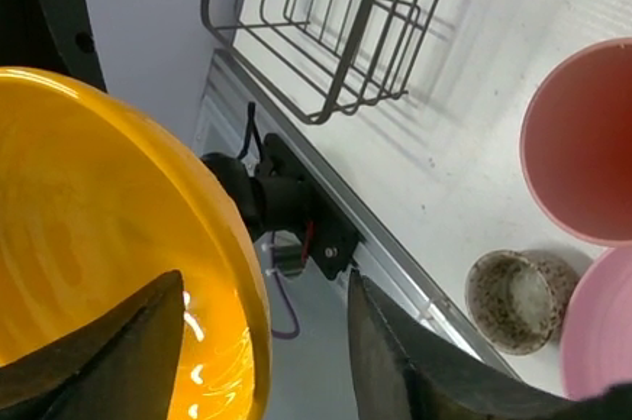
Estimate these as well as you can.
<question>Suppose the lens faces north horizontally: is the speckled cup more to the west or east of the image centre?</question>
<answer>East</answer>
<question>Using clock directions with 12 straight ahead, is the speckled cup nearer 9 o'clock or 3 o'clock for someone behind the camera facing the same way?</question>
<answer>3 o'clock</answer>
